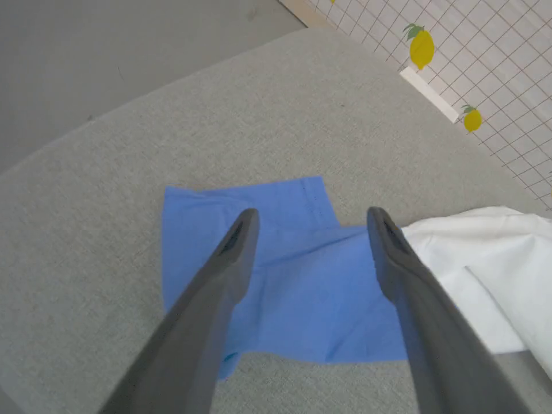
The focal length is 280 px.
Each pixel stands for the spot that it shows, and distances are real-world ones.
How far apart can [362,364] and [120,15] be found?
1.031m

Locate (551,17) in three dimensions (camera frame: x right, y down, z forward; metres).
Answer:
(0.632, -0.437, 0.550)

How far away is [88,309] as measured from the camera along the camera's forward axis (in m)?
0.202

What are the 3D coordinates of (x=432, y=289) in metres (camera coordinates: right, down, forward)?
(0.049, 0.026, 0.085)

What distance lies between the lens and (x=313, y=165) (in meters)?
0.287

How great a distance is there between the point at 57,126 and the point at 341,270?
715 mm

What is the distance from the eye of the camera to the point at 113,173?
23.9 centimetres

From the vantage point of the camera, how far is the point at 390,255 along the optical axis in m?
0.104

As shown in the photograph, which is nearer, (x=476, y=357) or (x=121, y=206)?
(x=476, y=357)

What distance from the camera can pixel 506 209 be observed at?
0.974 ft

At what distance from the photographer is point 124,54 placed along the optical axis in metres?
0.769

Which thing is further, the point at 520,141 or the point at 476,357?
the point at 520,141

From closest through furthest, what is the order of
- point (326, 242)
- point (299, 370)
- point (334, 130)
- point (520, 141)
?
point (299, 370), point (326, 242), point (334, 130), point (520, 141)

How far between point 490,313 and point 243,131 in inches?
11.67

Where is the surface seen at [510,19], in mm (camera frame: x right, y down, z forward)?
(570, -458, 604)

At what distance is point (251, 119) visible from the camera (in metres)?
0.291

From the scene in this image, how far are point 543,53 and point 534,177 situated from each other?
1.196ft

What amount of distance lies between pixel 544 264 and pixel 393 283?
25.9cm

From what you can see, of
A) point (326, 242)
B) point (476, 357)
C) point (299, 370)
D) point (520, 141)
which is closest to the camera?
point (476, 357)

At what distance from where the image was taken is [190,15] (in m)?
0.888

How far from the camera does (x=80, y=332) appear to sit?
0.197 metres

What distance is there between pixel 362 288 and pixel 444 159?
23.6 cm

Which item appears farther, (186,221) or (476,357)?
(186,221)
